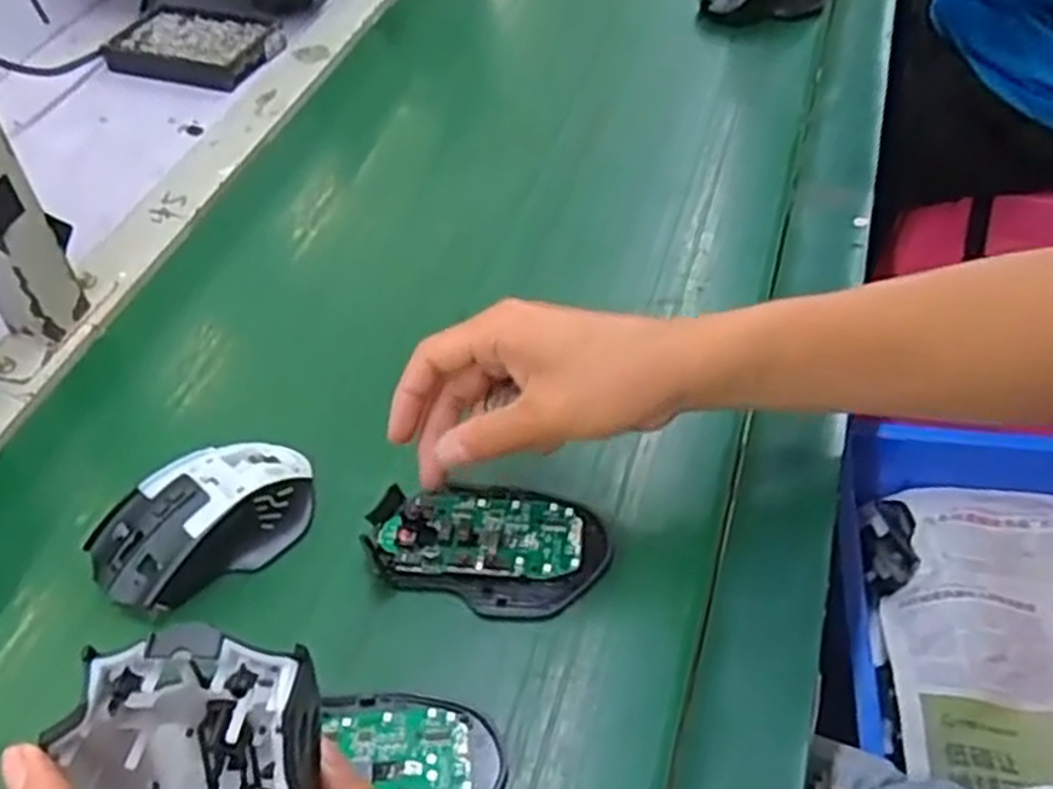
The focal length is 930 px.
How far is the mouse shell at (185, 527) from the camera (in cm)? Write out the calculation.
Opposite edges: (92, 573), (313, 469)
Real size ~ 12.2 cm
Apparent size = sqrt((313 - 92)**2 + (573 - 469)**2) = 244 px
Distance = focal length * real size / apparent size = 930 * 12.2 / 244 = 46.5 cm
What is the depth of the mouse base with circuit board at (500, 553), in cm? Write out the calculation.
Opposite edges: (363, 546), (610, 557)
Real size ~ 12.1 cm
Apparent size = sqrt((610 - 363)**2 + (557 - 546)**2) = 247 px
Distance = focal length * real size / apparent size = 930 * 12.1 / 247 = 45.6 cm
